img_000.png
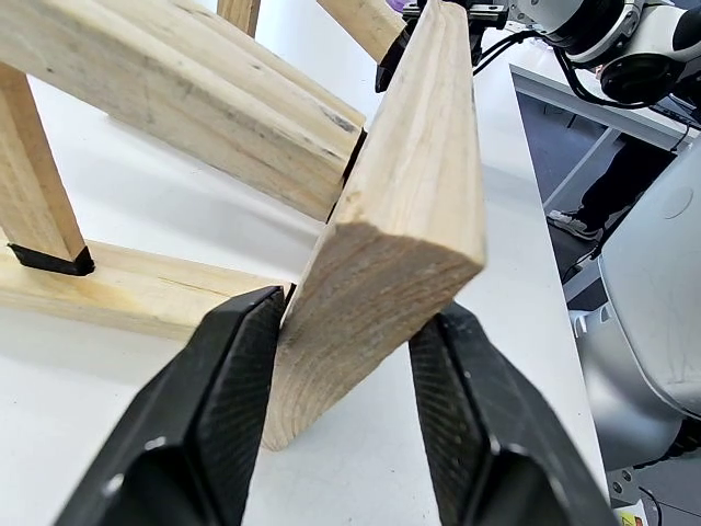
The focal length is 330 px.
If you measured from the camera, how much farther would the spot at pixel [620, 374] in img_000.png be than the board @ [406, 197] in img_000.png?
Around 18.0 cm
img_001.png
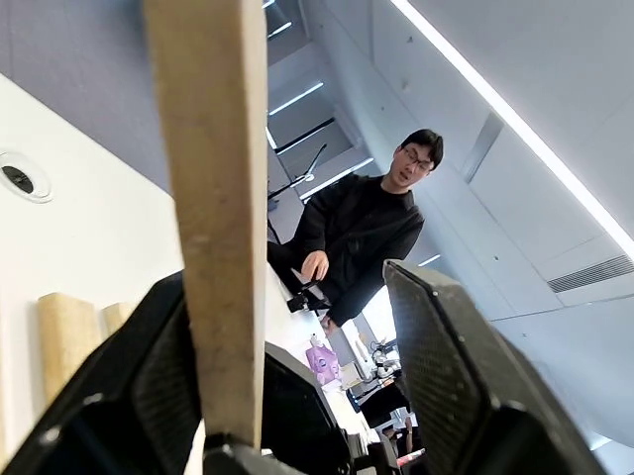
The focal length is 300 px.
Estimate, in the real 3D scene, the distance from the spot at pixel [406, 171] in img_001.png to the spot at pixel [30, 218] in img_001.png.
Around 112.2 cm
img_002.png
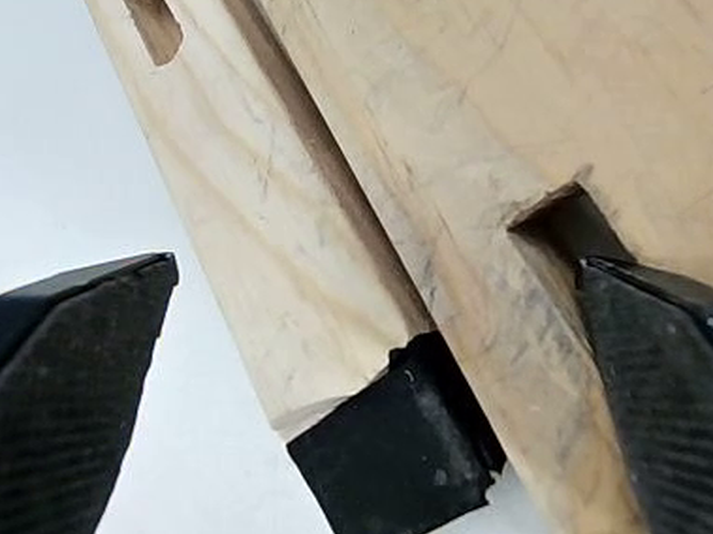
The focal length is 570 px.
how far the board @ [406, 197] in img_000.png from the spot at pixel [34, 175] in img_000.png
Around 13.8 cm
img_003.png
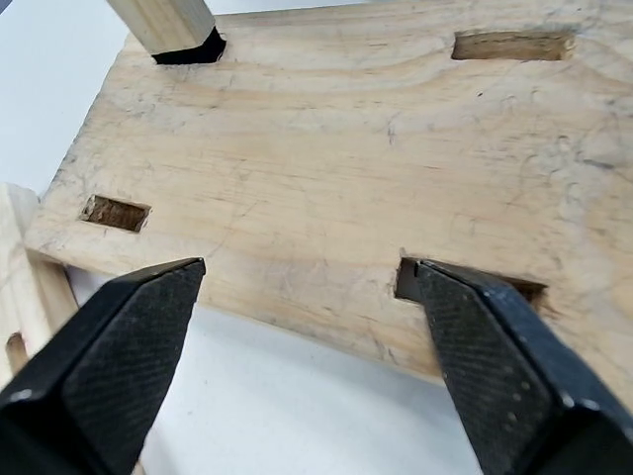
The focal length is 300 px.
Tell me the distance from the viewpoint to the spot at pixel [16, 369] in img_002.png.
Around 6.3 cm
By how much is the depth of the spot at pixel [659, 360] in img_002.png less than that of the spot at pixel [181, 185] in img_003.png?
5.5 cm
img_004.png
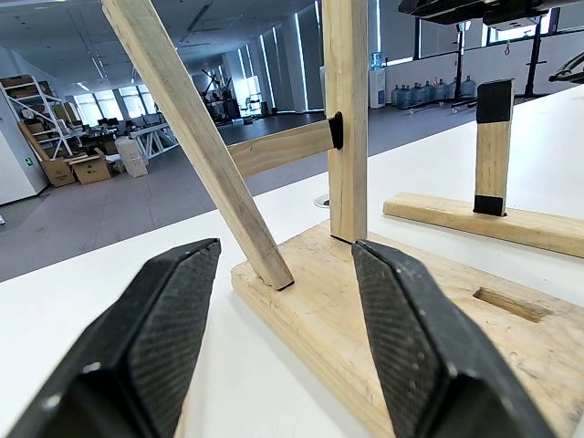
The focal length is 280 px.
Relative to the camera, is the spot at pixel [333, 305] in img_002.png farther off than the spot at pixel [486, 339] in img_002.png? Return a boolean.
True
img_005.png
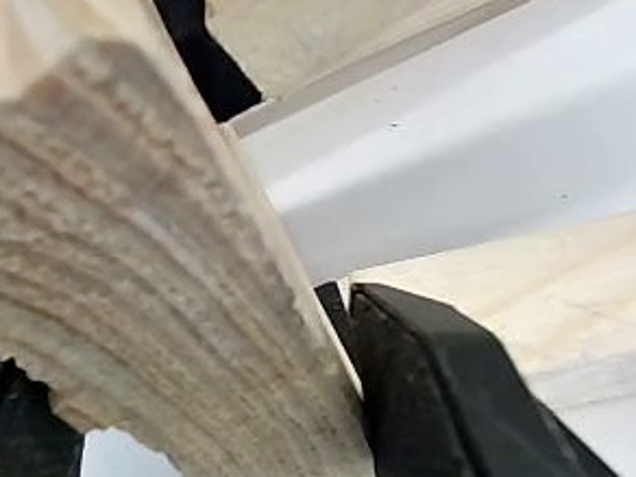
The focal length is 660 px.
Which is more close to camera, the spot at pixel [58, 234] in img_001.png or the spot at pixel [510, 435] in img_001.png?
The spot at pixel [510, 435] in img_001.png
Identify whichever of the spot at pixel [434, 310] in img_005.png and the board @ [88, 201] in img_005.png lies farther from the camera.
The spot at pixel [434, 310] in img_005.png
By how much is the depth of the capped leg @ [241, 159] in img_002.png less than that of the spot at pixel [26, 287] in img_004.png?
22.3 cm
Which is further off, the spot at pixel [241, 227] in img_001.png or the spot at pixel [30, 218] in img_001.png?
The spot at pixel [30, 218] in img_001.png
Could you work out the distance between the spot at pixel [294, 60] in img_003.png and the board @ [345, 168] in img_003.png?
Around 6.6 cm
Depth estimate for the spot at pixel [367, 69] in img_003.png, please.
Around 12.6 cm
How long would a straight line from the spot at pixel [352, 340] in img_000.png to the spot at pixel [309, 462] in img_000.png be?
Around 10.4 cm
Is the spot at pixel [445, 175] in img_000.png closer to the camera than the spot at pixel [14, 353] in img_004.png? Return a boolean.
True
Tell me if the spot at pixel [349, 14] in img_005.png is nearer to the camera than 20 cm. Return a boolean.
True
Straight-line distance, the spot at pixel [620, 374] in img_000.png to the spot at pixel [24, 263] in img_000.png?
Around 37.1 cm
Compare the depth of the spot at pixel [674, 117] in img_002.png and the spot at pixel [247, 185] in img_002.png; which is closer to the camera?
The spot at pixel [674, 117] in img_002.png
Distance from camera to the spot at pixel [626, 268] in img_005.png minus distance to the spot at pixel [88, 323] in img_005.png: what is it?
Around 7.7 cm
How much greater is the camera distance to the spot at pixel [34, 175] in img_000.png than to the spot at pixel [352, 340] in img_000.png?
Around 3.9 cm
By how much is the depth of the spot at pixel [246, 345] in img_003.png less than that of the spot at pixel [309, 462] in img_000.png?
2.8 cm
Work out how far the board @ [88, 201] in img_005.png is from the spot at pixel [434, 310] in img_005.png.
Around 4.6 cm
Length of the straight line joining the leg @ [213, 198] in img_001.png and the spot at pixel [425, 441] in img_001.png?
Around 7.3 cm
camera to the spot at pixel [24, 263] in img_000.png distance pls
Around 15.7 cm
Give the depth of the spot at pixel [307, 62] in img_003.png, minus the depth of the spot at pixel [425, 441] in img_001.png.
6.3 cm
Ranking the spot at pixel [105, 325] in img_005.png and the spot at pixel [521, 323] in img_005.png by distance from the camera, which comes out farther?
The spot at pixel [521, 323] in img_005.png
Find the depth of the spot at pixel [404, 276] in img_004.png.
Around 6.7 cm
